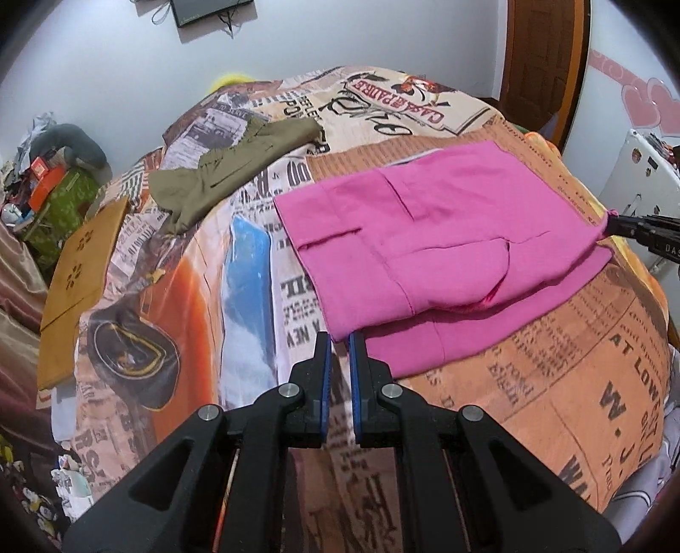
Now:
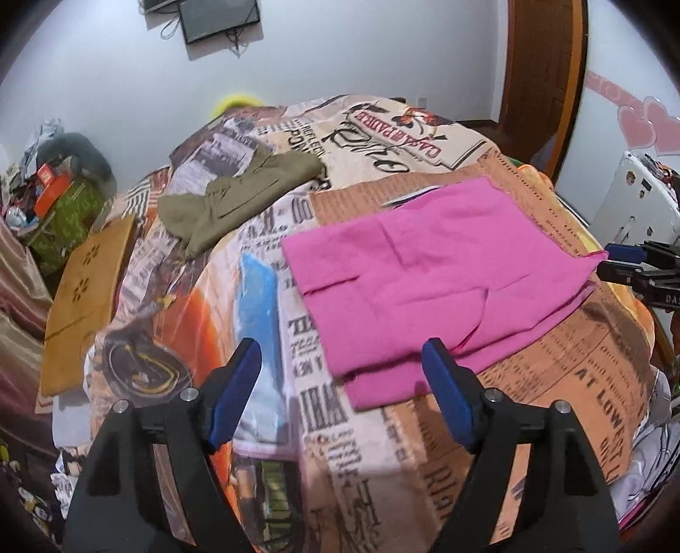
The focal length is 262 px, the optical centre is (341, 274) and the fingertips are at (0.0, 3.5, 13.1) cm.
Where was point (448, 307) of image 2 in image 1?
[469, 255]
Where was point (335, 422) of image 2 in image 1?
[337, 400]
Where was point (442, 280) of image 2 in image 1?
[457, 231]
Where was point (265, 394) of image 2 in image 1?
[253, 368]
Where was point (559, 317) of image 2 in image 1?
[585, 278]
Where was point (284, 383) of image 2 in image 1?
[276, 355]
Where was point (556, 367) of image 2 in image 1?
[589, 332]
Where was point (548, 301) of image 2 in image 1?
[572, 259]
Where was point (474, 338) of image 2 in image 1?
[502, 290]
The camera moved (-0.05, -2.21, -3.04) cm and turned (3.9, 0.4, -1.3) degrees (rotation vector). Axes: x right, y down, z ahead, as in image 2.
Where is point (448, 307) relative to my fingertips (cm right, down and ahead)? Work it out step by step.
Match in image 1: (469, 255)
Lens distortion: too large to triangulate
Estimated depth ≈ 18.2 cm
Right of the camera ≈ 7.9 cm
Down from the camera ≈ 2.5 cm
Offset = (right, down, depth) - fingertips = (7.9, 2.5, 18.2) - (0.0, 3.5, 13.1) = (7.9, -1.0, 5.1) cm
Between the fingers? no
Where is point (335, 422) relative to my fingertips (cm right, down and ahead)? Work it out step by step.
Match in image 1: (337, 400)
Lens distortion: too large to triangulate
Estimated depth ≈ 15.1 cm
Right of the camera ≈ -0.4 cm
Down from the camera ≈ 9.6 cm
Offset = (right, down, depth) - fingertips = (-0.4, 9.6, 15.1) - (0.0, 3.5, 13.1) = (-0.4, 6.1, 2.0) cm
Between the fingers? no
